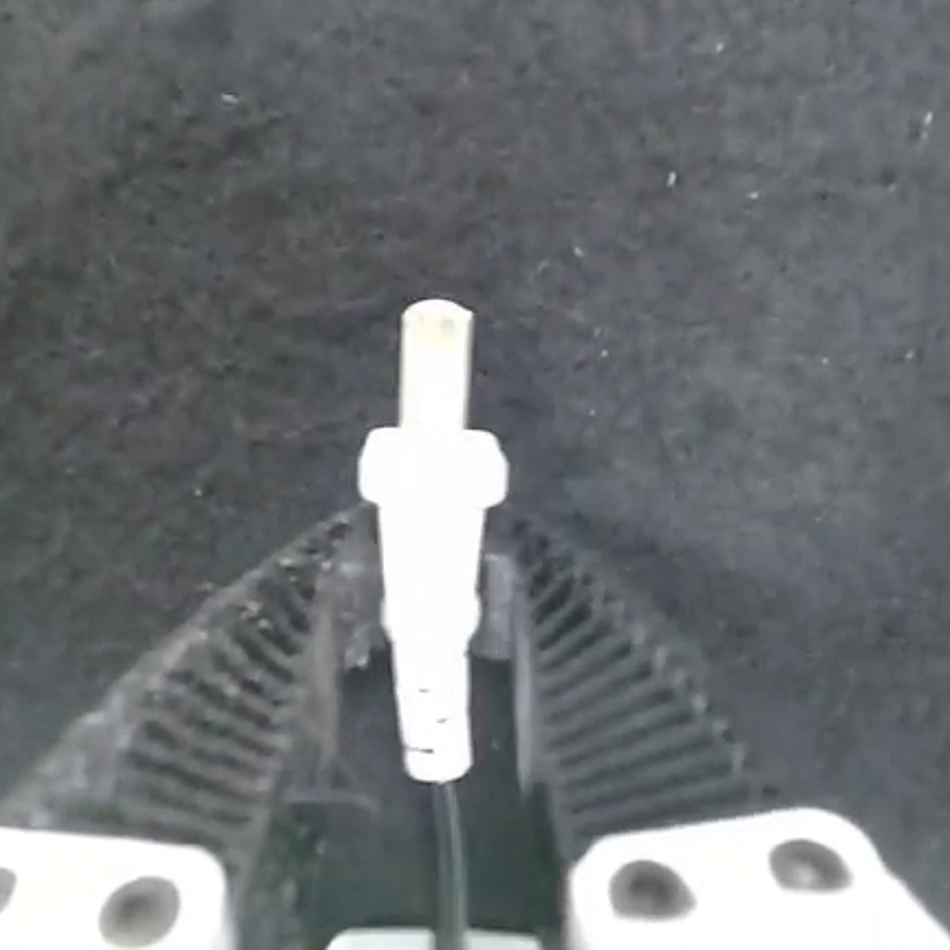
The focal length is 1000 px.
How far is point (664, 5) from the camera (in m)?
0.112
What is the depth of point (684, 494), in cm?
12.3
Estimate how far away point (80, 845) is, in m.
0.071
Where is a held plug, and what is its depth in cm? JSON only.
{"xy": [428, 532], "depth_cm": 10.4}
